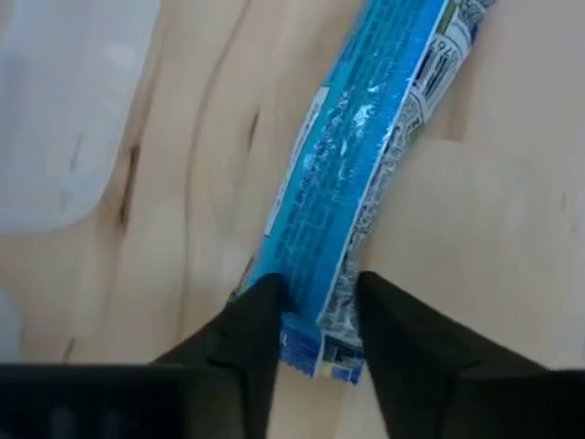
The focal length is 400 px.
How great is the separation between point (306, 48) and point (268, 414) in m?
0.107

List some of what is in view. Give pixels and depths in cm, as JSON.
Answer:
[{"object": "blue-and-white granola bar", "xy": [351, 183], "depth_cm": 9.8}]

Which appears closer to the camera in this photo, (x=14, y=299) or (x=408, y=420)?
(x=408, y=420)

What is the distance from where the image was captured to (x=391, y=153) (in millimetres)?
100

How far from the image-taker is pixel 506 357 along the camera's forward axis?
62mm

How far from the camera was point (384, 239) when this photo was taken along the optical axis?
122 millimetres

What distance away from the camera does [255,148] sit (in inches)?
4.93

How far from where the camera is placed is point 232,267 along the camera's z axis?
0.122m

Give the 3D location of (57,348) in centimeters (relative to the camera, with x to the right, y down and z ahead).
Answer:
(-7.3, 4.0, 12.0)

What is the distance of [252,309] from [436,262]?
0.067 metres

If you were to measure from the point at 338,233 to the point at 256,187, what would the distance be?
0.037 meters

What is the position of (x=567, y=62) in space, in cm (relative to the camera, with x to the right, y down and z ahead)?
(8.7, -5.0, 12.6)

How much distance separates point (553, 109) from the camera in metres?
0.125

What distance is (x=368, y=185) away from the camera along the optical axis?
9.7 centimetres

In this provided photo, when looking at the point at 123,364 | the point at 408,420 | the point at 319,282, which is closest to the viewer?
the point at 408,420

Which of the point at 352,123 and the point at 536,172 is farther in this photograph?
the point at 536,172

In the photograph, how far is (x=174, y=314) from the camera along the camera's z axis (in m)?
0.120

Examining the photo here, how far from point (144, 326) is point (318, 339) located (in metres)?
0.056
